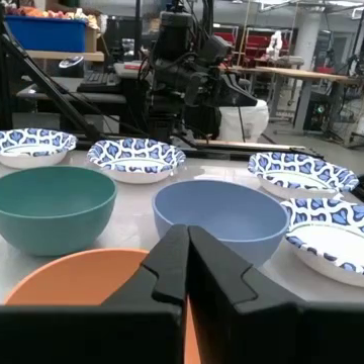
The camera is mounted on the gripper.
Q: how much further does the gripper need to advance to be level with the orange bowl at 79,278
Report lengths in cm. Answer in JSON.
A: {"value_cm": 11.9}
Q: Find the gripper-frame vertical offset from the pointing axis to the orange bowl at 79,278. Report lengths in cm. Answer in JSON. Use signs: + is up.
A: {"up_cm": -10.6}
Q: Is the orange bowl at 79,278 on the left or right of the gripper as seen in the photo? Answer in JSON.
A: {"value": "left"}
